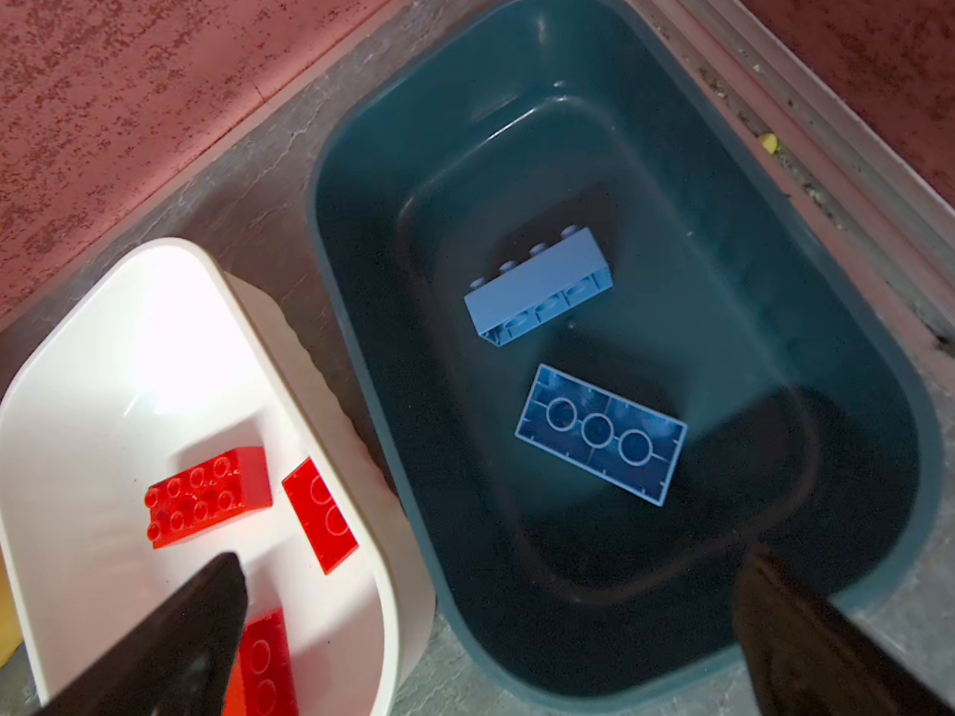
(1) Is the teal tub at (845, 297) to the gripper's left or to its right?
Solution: Compared with the jaws, the teal tub at (845, 297) is off to the right.
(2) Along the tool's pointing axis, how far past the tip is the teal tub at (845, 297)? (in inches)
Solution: The approach-axis offset between the TCP and the teal tub at (845, 297) is 3.0 in.
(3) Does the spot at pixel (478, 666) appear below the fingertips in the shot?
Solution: Yes.
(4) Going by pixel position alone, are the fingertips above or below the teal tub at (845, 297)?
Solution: In the photo, the fingertips are below the teal tub at (845, 297).
